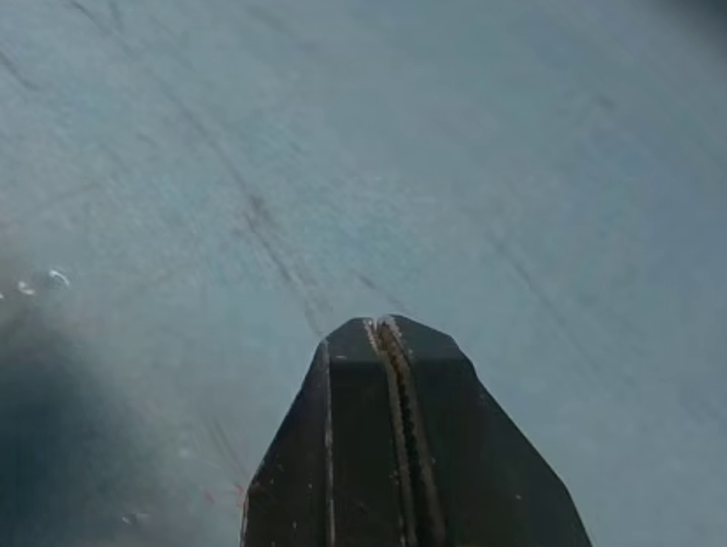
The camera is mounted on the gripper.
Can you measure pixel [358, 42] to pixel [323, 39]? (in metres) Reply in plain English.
I'd say 0.014 metres.
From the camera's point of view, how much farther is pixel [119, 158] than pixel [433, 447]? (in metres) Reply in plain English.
About 0.125 metres further away.
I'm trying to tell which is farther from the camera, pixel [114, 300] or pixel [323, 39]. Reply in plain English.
Pixel [323, 39] lies farther out.
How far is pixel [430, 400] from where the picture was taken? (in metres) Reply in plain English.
Around 0.074 metres.
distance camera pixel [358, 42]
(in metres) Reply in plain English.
Maybe 0.258 metres.
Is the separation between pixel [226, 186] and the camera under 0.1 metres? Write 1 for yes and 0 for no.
0
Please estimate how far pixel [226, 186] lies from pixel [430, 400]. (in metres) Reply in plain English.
0.140 metres or so.
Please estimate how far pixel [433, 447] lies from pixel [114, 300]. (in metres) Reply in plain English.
My estimate is 0.122 metres.
